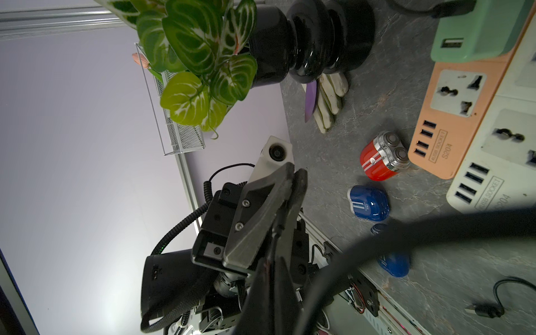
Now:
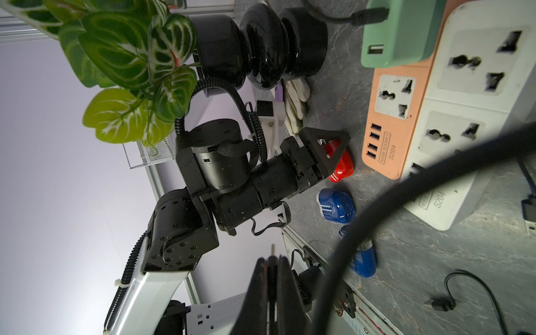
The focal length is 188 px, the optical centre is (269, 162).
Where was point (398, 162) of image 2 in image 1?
[454, 161]
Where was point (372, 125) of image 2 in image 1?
[424, 122]
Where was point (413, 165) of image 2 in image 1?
[472, 165]
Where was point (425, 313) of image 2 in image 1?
[464, 318]
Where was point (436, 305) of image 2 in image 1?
[481, 311]
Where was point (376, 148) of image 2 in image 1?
[427, 146]
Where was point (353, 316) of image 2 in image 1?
[376, 314]
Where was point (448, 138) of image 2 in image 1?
[521, 138]
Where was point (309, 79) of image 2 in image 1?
[348, 73]
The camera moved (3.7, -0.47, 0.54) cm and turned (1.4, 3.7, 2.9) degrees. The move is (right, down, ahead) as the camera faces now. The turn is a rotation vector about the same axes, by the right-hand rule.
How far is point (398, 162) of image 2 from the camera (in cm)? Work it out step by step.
Match in image 1: (454, 161)
Lens distortion: small
With the camera's turn undone = (454, 161) rotated by (-1.4, -3.7, -2.9) degrees = (431, 157)
Parallax in x = 431 - 398 = 33 px
Pixels from centre = 431 - 269 = 162 px
Depth = (focal length × move right - pixels from centre × move ahead) / parallax = (188 × 3.7 - 162 × 0.54) / 33 = (695.6 - 87.48) / 33 = 608.12 / 33 = 18.4 cm
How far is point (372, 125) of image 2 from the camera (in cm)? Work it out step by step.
Match in image 1: (424, 122)
Lens distortion: small
With the camera's turn undone = (424, 122) rotated by (-1.4, -3.7, -2.9) degrees = (402, 122)
Parallax in x = 402 - 372 = 30 px
Pixels from centre = 402 - 269 = 133 px
Depth = (focal length × move right - pixels from centre × move ahead) / parallax = (188 × 3.7 - 133 × 0.54) / 30 = (695.6 - 71.82) / 30 = 623.78 / 30 = 20.8 cm
